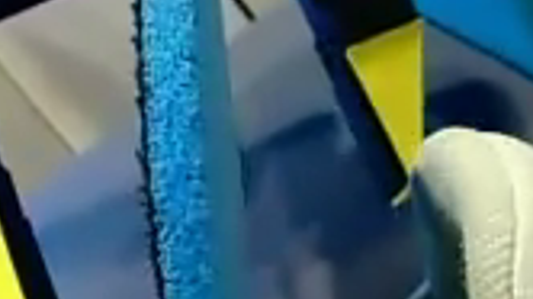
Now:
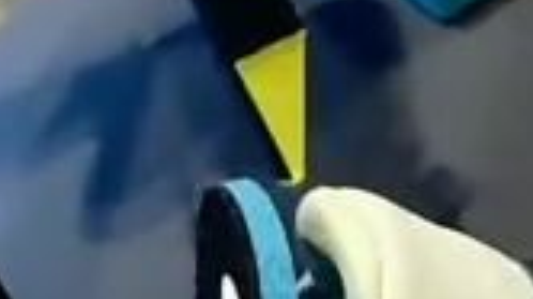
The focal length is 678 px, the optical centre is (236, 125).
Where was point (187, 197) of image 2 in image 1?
[289, 285]
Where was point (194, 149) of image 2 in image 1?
[297, 238]
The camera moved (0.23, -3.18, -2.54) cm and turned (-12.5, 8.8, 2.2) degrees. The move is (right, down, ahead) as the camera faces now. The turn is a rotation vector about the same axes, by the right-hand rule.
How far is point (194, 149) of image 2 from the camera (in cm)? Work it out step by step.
Same point in image 1: (297, 238)
Lens distortion: small
Corrected for the turn = (297, 238) rotated by (12.5, -8.8, -2.2) degrees = (194, 88)
Shift in y = 88 - 149 = -61 px
Pixels from centre = 88 - 125 = -37 px
Depth = (focal length * move down - pixels from centre * move ahead) / shift = (678 * (-3.18) - (-37) * (-2.54)) / (-61) = (-2156.04 - 93.98) / (-61) = -2250.02 / (-61) = 36.9 cm
